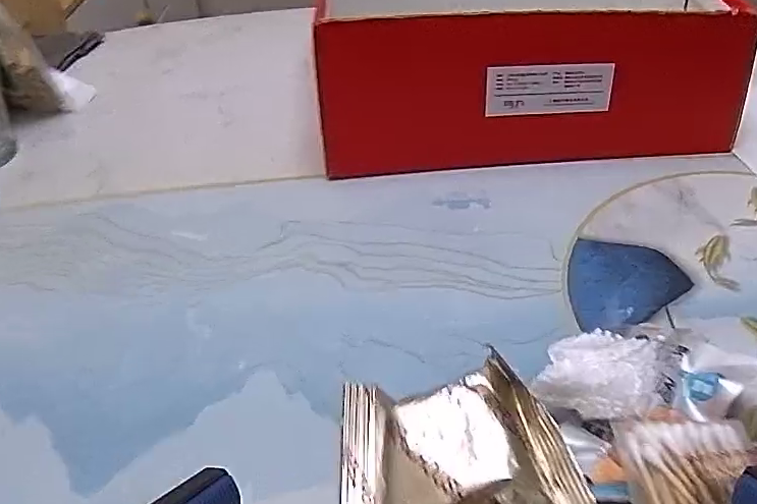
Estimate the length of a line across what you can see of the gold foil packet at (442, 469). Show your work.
Actual size ≈ 9.1 cm
Endpoints: (339, 500), (561, 434)
Size in pixels = √((561 - 339)² + (500 - 434)²) = 232 px
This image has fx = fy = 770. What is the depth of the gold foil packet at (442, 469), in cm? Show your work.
Distance = focal length · actual size / size in pixels = 770 · 9.1 / 232 = 30.2 cm
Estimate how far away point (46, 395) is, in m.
0.338
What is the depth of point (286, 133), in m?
0.524
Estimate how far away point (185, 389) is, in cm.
34.7
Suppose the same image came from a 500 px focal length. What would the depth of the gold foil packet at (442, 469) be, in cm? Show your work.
Distance = focal length · actual size / size in pixels = 500 · 9.1 / 232 = 19.6 cm
